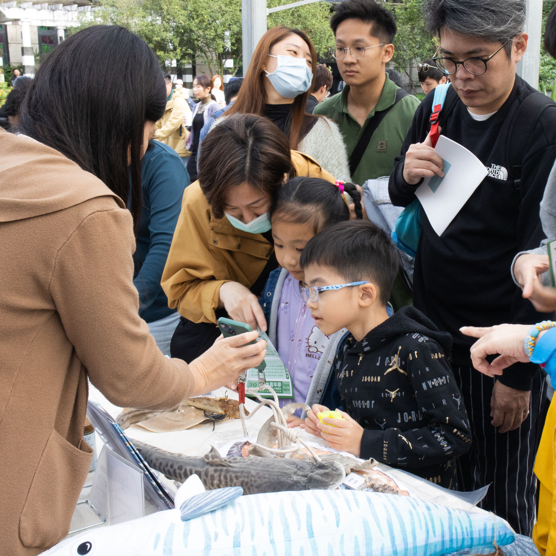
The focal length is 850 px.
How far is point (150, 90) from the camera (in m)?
1.437
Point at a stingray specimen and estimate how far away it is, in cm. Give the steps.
Pixel: (181, 414)
Edges: (117, 422), (236, 407)
Span in pixels = √((236 − 117)² + (422 − 407)²) = 120 px
Physical span ≈ 24.9 cm
Depth = focal length × physical span / span in pixels = 850 × 24.9 / 120 = 176.4 cm
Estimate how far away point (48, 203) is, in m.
1.167
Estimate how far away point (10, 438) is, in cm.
119.9
